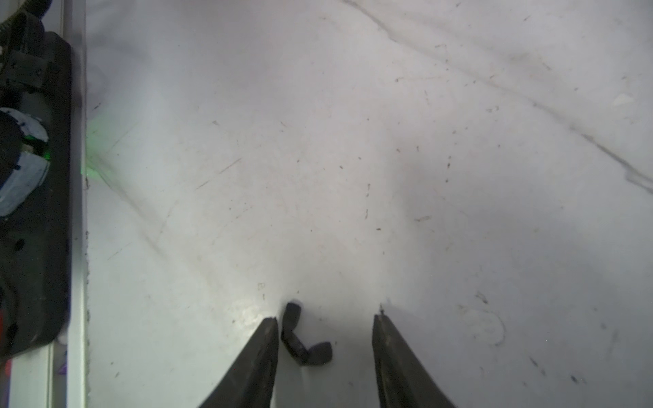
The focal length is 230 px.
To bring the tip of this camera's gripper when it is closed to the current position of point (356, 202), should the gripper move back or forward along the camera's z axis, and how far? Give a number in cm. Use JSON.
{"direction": "forward", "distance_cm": 2.1}

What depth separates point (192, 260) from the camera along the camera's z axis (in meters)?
0.115

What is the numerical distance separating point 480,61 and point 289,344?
0.560 ft

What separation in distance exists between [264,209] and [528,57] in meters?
0.165

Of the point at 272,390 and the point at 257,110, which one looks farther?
the point at 257,110

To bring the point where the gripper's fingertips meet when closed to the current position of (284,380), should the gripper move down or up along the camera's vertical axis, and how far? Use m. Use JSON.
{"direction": "down", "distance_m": 0.022}

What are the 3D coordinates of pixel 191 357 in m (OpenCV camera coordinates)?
(-0.059, 0.068, 0.103)

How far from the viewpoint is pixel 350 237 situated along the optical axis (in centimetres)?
11.1

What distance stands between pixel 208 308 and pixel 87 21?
0.229 meters

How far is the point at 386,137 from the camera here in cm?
12.3

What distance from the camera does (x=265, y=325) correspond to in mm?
86

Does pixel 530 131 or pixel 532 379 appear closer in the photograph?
pixel 532 379

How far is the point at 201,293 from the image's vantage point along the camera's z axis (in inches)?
4.35

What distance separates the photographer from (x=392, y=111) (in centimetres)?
12.7

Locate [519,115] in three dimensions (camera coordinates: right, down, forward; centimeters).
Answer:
(10.2, -3.9, 11.9)

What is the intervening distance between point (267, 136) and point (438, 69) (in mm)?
104

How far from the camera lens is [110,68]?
0.523 ft

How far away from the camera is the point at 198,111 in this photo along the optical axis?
14.1 centimetres

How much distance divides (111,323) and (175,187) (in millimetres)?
68

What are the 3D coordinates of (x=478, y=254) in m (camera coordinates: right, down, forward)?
(0.070, 0.024, 0.103)

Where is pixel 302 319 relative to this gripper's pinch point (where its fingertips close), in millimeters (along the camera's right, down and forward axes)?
(-8, 1, 9)

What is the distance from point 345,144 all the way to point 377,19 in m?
0.086

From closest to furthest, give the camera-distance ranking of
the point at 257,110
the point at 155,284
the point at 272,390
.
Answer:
the point at 272,390 → the point at 155,284 → the point at 257,110

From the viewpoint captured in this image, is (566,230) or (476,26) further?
(476,26)

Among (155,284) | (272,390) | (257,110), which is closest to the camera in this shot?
(272,390)

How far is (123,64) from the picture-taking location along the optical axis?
0.522ft

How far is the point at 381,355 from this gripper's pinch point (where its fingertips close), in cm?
2.5
